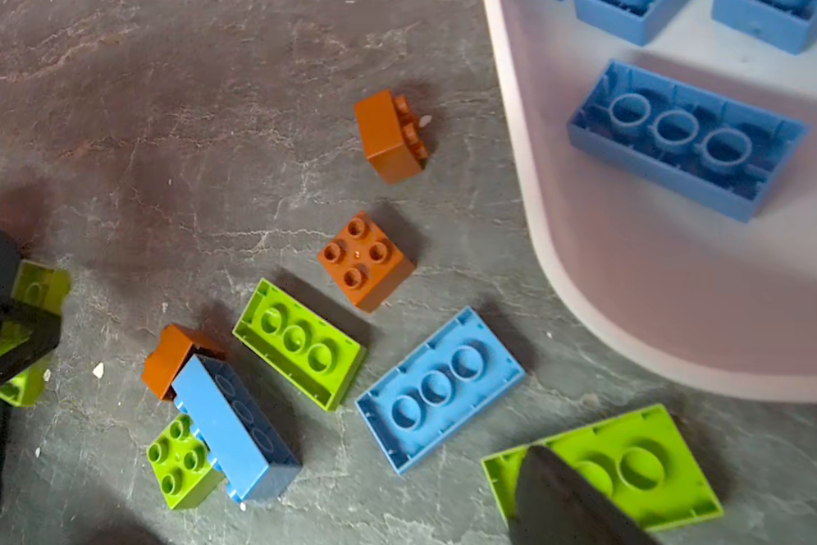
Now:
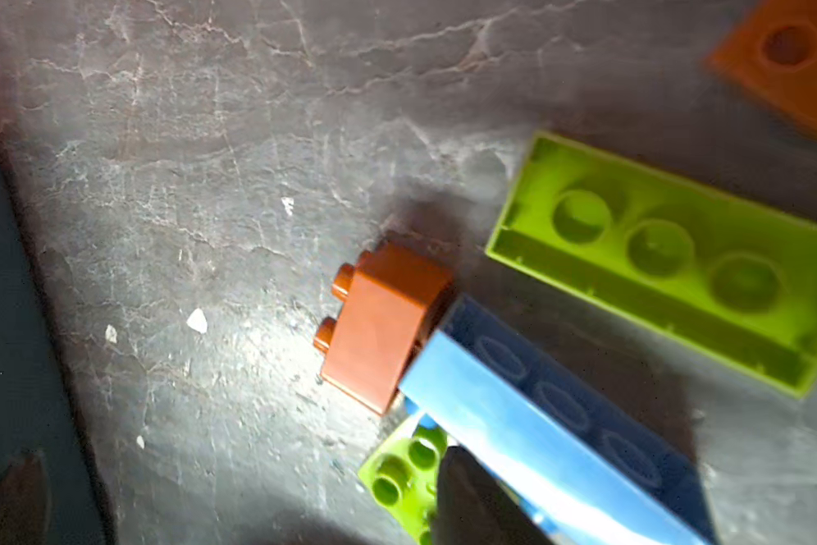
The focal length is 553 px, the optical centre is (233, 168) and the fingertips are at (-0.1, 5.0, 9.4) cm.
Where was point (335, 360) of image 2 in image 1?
[150, 368]
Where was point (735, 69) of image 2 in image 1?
[319, 259]
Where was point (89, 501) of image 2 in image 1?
out of view
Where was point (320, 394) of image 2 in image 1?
[147, 415]
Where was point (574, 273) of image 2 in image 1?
[263, 348]
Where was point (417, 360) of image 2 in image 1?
[182, 368]
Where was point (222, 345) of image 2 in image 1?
[107, 387]
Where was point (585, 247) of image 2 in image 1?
[269, 335]
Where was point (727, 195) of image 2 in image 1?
[319, 318]
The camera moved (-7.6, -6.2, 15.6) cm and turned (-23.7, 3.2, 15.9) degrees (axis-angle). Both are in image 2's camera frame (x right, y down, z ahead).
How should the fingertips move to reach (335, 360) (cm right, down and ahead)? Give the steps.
Match in image 1: (150, 368)
Lens distortion: small
Corrected for the turn = (150, 368) rotated by (23.7, -3.2, -15.9) degrees = (149, 153)
Disparity in y = 153 - 360 = -207 px
Pixels from centre = 153 - 168 = -15 px
Depth = (focal length · move down - pixels from centre · move ahead) / disparity = (553 · (-6.2) - (-15) · 15.6) / (-207) = (-3428.6 - (-234)) / (-207) = -3194.6 / (-207) = 15.4 cm
Right of the camera ≈ 2.8 cm
Down from the camera ≈ 5.0 cm
Offset = (right, down, depth) - fingertips = (2.8, 5.0, 15.4) - (-0.1, 5.0, 9.4) = (2.9, 0.0, 6.0) cm
If I closed now, would that point be between the fingertips? no
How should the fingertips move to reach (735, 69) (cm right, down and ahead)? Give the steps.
Match in image 1: (319, 259)
Lens distortion: small
Corrected for the turn = (319, 259) rotated by (23.7, -3.2, -15.9) degrees = (279, 6)
Disparity in x = 279 - 735 = -456 px
Pixels from centre = 279 - 233 = 46 px
Depth = (focal length · move right - pixels from centre · move ahead) / disparity = (553 · (-7.6) - 46 · 15.6) / (-456) = (-4202.8 - 717.6) / (-456) = -4920.4 / (-456) = 10.8 cm
Right of the camera = (x - centre x) · depth / focal length = (735 - 233) · 10.8 / 553 = 9.8 cm
Down from the camera = (y - centre y) · depth / focal length = (69 - 168) · 10.8 / 553 = -1.9 cm
Offset = (right, down, depth) - fingertips = (9.8, -1.9, 10.8) - (-0.1, 5.0, 9.4) = (9.9, -6.9, 1.4) cm
If I closed now, would that point be between the fingertips? no
